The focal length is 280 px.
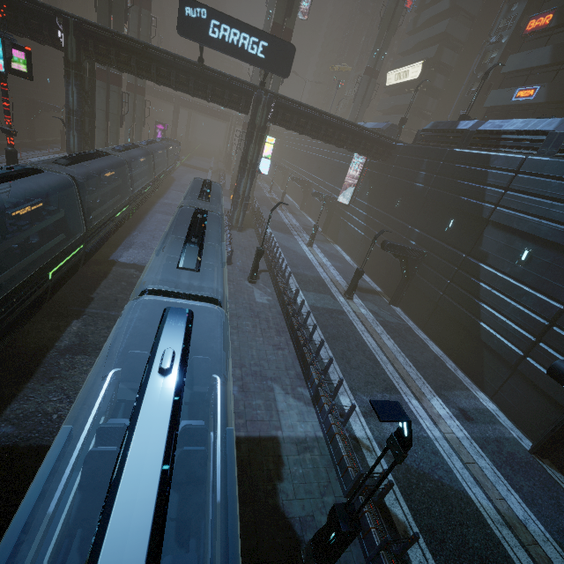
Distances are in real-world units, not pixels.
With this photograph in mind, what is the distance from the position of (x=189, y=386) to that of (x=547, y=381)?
15.8m

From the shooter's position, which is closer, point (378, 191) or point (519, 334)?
point (519, 334)

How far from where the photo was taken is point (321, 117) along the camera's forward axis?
24.1 meters

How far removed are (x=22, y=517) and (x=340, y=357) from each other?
1313 centimetres

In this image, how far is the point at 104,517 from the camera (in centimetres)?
260

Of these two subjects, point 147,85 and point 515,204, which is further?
point 147,85

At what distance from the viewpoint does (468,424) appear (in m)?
13.0

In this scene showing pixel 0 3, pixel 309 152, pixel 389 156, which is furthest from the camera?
pixel 309 152

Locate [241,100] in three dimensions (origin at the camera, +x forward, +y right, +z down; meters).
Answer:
(22.59, -3.21, -14.58)

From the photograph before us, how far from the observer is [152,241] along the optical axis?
22.9 m

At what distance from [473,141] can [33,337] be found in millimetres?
27192

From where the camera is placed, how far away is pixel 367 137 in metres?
25.6

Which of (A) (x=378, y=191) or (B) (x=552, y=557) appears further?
(A) (x=378, y=191)

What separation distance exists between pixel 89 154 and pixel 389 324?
21.4m

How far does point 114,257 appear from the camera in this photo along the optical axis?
1903cm

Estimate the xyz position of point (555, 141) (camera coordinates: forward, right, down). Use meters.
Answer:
(14.52, 14.09, -7.24)

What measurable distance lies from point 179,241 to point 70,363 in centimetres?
643

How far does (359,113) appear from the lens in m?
43.6

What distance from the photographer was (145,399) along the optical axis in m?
3.69

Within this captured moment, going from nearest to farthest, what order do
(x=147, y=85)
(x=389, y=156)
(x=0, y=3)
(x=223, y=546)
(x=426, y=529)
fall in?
1. (x=223, y=546)
2. (x=426, y=529)
3. (x=0, y=3)
4. (x=389, y=156)
5. (x=147, y=85)

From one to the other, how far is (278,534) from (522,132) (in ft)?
73.9

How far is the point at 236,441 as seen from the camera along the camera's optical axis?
9.05 m

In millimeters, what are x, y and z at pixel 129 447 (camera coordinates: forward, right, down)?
(3141, -1703, 1840)
